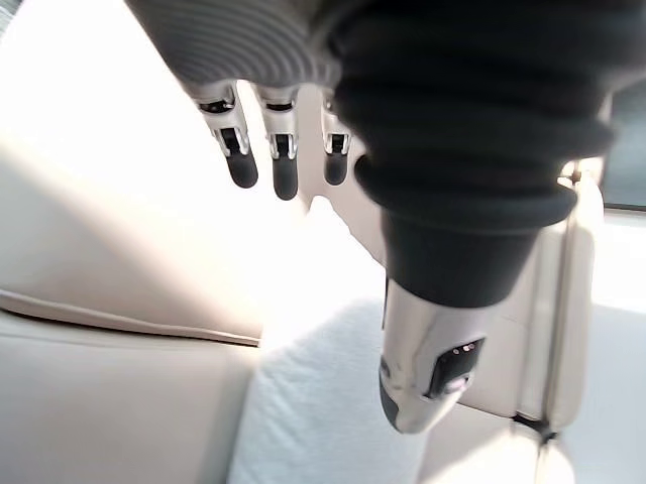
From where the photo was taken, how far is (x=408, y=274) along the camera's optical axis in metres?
0.08

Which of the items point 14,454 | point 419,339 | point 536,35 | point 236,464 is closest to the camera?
point 536,35

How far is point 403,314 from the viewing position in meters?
0.09

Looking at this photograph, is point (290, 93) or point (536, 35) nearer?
point (536, 35)

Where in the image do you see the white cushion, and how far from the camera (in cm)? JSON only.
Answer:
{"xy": [323, 413], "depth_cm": 30.7}

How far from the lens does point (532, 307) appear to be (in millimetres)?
724

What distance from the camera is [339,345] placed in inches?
11.98

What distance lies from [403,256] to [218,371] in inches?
11.45

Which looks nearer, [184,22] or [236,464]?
[184,22]

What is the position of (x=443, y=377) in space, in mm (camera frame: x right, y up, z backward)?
(35, -39, -93)

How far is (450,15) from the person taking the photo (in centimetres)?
4.5

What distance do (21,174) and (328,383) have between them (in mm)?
284

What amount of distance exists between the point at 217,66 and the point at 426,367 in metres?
0.10

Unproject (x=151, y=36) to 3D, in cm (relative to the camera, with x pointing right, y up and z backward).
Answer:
(-4.1, 4.9, -7.0)

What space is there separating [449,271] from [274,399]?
0.29 meters

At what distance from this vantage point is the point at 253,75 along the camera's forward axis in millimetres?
75

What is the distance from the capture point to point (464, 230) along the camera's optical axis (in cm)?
6.5

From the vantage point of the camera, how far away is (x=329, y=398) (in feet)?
1.00
